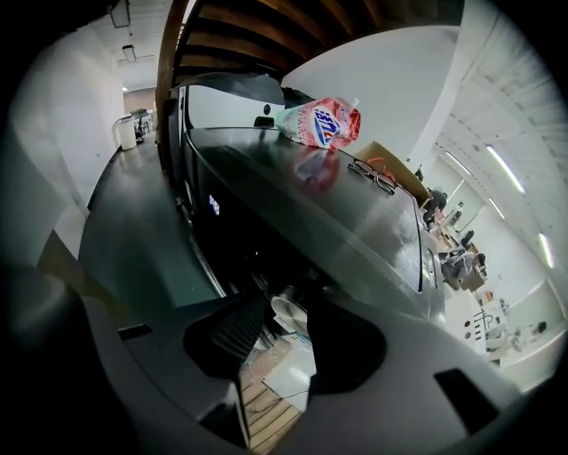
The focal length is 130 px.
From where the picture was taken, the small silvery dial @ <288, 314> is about 0.13 m away.
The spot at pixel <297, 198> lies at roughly 0.16 m from the camera.
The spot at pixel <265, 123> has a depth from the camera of 0.59 m.
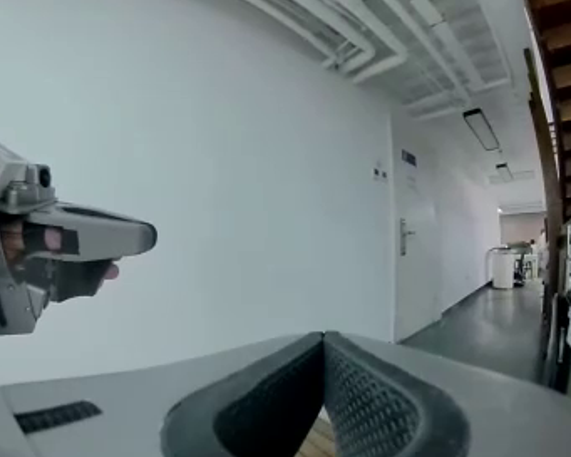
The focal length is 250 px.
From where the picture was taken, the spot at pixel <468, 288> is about 3.31 m away.
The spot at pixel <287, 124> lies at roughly 1.45 m from the camera.
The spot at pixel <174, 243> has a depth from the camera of 1.09 m.
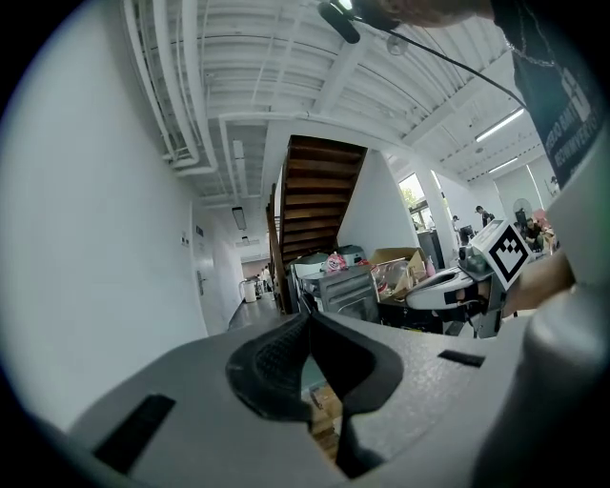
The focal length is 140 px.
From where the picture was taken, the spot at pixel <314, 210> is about 2.58 m away.
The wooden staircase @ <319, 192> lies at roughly 2.38 m from the camera.
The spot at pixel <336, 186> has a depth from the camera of 2.30 m.
